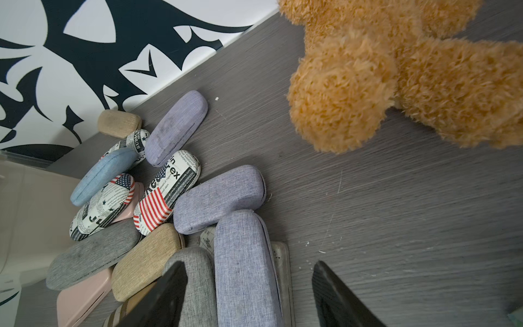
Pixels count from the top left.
If I poke the lilac fabric case at 180,121 on its right side, will it slide toward the centre of the photo?
=> no
Want the teddy bear farther from the image centre? Push it from which side, right or left?
=> left
If the gripper is at the image centre, which way, left or right, must it move in the image to get away from the lilac fabric case at 180,121?
=> right
If the teddy bear slid a bit leftward in the camera's view, would the room between it and the gripper become smaller or larger?
=> smaller
Which side of the pink case at 128,212 do I nudge, left or right, so it ends up closer to the middle of the image?
=> left
